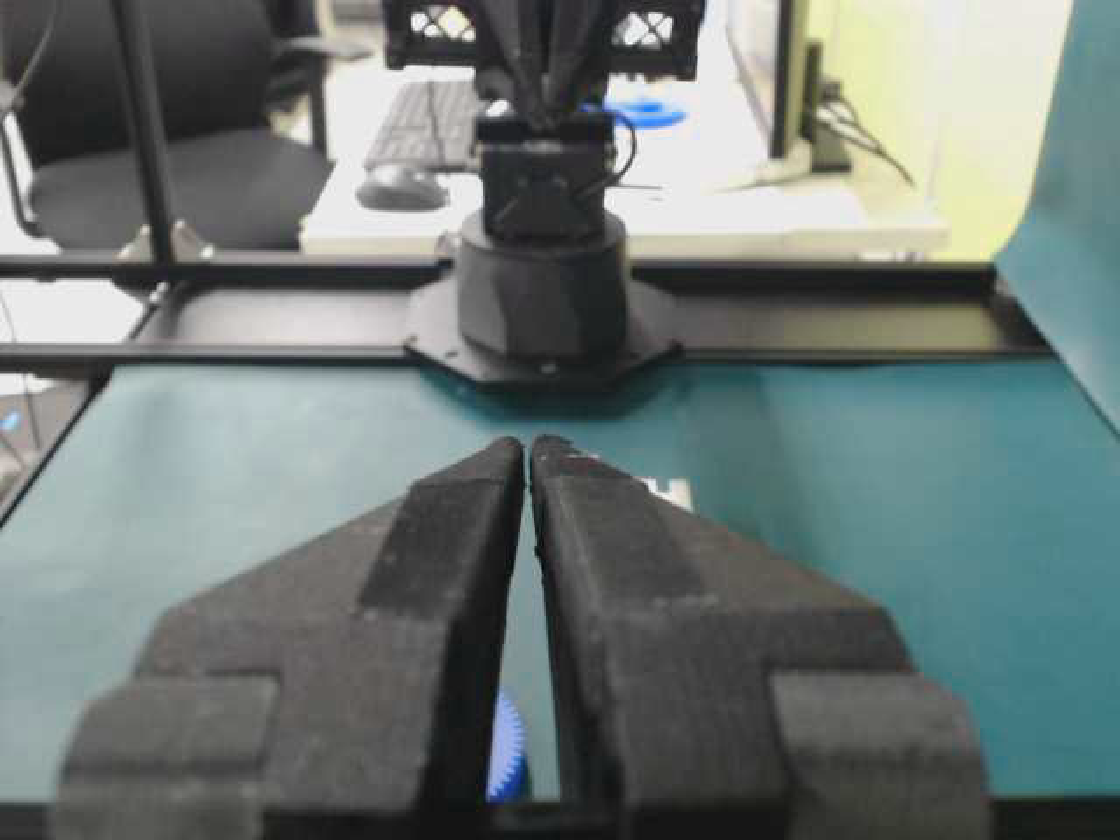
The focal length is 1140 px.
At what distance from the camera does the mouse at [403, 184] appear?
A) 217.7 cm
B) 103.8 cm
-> B)
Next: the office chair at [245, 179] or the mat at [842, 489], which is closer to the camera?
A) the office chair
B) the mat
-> B)
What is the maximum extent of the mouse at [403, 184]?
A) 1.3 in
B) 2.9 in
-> B)
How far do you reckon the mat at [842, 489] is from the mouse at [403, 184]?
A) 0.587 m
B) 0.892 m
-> A)
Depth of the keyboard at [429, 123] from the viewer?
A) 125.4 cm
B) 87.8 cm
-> A)
